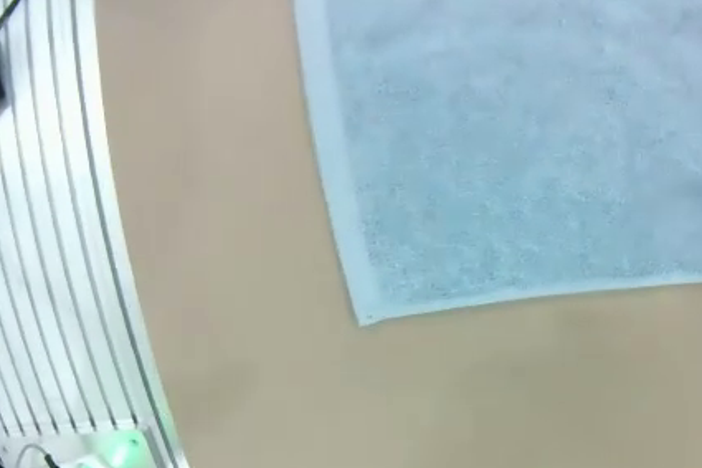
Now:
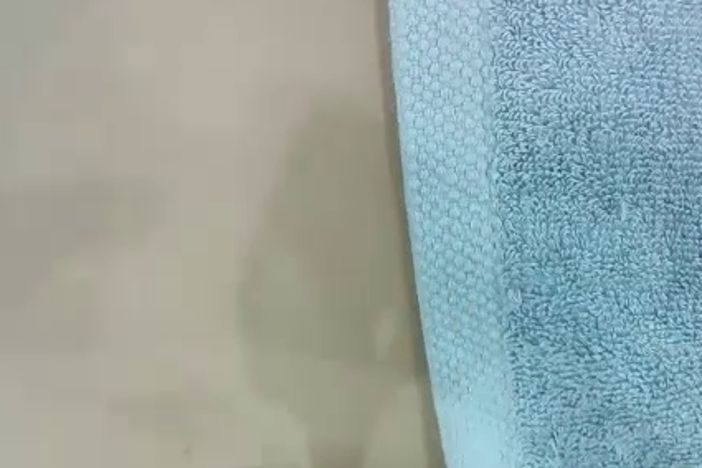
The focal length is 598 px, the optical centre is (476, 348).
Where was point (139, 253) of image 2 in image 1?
[232, 224]
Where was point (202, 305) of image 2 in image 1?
[255, 241]
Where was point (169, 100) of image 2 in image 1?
[241, 169]
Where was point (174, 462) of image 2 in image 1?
[242, 310]
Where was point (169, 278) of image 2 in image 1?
[243, 232]
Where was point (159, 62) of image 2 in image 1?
[237, 156]
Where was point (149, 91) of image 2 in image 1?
[234, 167]
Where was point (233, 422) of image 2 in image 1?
[267, 288]
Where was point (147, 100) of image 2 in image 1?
[233, 170]
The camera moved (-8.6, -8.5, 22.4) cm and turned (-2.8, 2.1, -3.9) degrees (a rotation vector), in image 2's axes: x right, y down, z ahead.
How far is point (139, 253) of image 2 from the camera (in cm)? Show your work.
Match in image 1: (232, 224)
Lens distortion: too large to triangulate
Depth ≈ 12.2 cm
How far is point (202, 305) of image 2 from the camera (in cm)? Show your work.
Match in image 1: (255, 241)
Lens distortion: too large to triangulate
Depth ≈ 12.8 cm
